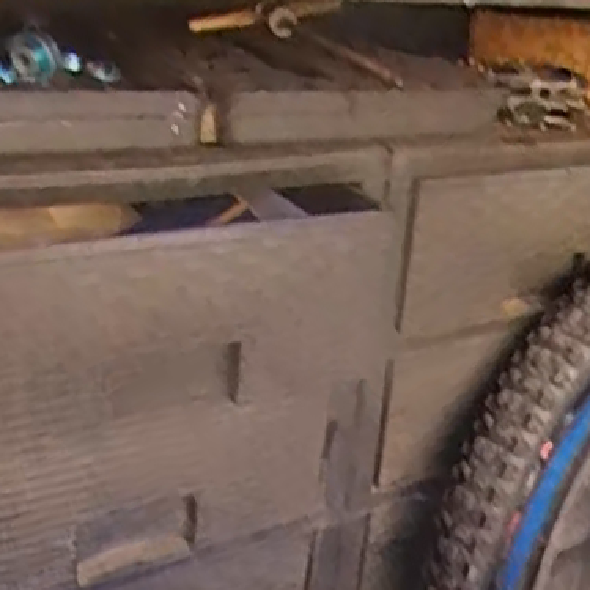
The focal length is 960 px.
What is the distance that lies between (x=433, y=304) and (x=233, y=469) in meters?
0.203

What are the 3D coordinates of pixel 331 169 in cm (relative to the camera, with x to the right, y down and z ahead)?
(2.5, -8.7, 65.8)

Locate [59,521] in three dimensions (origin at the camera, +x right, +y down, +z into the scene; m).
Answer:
(-0.156, 0.151, 0.656)

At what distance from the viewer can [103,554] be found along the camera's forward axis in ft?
2.342

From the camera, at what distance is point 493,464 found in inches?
30.46

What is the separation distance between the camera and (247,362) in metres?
0.644

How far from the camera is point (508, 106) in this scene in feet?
2.516

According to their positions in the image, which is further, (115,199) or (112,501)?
(112,501)

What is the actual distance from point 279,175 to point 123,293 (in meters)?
0.145

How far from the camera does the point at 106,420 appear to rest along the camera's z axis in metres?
0.610

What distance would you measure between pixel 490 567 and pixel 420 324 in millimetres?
211

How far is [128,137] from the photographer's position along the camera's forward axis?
0.587m

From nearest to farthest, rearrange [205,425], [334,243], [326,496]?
[334,243], [205,425], [326,496]

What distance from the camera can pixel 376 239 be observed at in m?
0.639

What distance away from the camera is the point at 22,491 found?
0.626 metres

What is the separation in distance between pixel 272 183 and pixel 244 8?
0.239 m

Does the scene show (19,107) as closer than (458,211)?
Yes

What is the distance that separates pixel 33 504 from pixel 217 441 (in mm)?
129

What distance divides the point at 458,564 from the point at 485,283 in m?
0.230

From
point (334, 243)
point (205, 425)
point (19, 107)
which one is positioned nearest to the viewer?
point (19, 107)

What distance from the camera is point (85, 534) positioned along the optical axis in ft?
2.278

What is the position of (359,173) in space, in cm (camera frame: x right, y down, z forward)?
(4.6, -8.6, 67.3)
